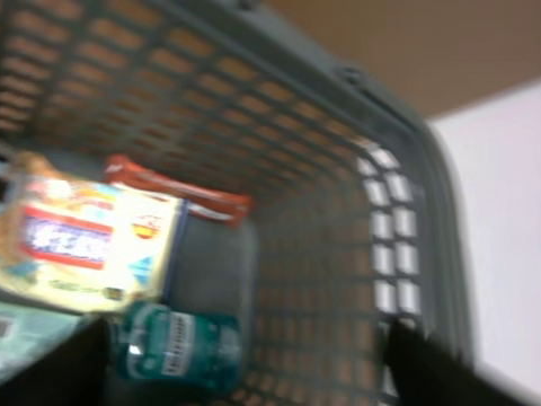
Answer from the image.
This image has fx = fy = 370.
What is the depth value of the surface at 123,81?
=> 246 mm
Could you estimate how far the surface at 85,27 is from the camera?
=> 200 mm
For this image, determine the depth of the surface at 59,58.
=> 221 mm
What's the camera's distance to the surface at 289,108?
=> 279 mm
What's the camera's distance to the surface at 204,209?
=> 432 mm
